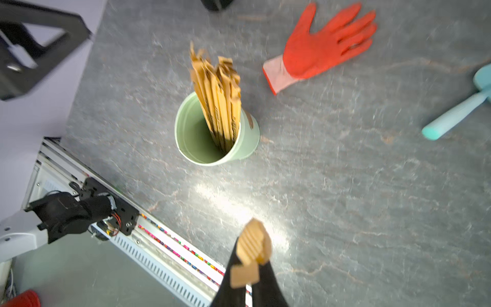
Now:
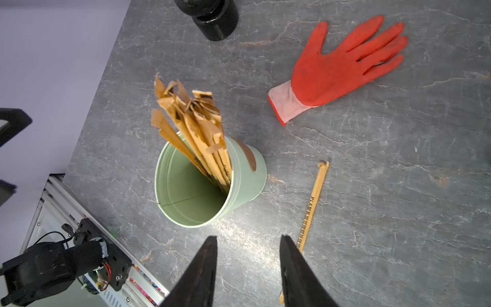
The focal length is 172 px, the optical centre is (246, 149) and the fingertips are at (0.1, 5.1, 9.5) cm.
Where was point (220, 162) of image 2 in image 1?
[230, 116]
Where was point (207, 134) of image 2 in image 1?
[227, 91]
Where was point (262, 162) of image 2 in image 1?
[256, 125]
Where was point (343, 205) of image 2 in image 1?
[318, 159]
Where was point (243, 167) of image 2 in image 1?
[245, 124]
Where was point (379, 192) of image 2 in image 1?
[344, 149]
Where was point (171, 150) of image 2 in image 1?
[188, 105]
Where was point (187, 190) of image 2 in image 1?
[196, 143]
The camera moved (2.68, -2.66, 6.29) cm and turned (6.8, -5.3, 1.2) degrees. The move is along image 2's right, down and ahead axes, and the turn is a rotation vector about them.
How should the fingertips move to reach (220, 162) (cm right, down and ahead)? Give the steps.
Same point in image 1: (230, 116)
Lens distortion: small
Without the rotation = (230, 116) rotated by (-6.8, 5.3, -1.2) degrees = (246, 137)
Shift in x = 246 - 220 = 26 px
Pixels from centre = 246 - 246 = 0 px
Depth = (focal length * move right - pixels from centre * move ahead) / shift = (172 * 2.68 - 0 * 6.29) / 26 = (460.96 - 0) / 26 = 460.96 / 26 = 17.7 cm
Right of the camera = (x - centre x) * depth / focal length = (220 - 246) * 17.7 / 172 = -2.7 cm
Down from the camera = (y - centre y) * depth / focal length = (162 - 149) * 17.7 / 172 = 1.3 cm
Offset = (right, down, depth) - fingertips = (-2.7, 1.3, 17.7) - (0.1, 5.1, 9.5) = (-2.8, -3.8, 8.2) cm
Between the fingers? no
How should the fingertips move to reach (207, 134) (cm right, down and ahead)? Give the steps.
Same point in image 1: (227, 91)
Lens distortion: small
Without the rotation = (227, 91) rotated by (-6.8, 5.3, -1.2) degrees = (242, 113)
Shift in x = 242 - 207 = 35 px
Pixels from centre = 242 - 246 = -4 px
Depth = (focal length * move right - pixels from centre * move ahead) / shift = (172 * 2.68 - (-4) * 6.29) / 35 = (460.96 - (-25.16)) / 35 = 486.12 / 35 = 13.9 cm
Right of the camera = (x - centre x) * depth / focal length = (207 - 246) * 13.9 / 172 = -3.2 cm
Down from the camera = (y - centre y) * depth / focal length = (134 - 149) * 13.9 / 172 = -1.2 cm
Offset = (right, down, depth) - fingertips = (-3.2, -1.2, 13.9) - (0.1, 5.1, 9.5) = (-3.3, -6.3, 4.4) cm
Between the fingers? no
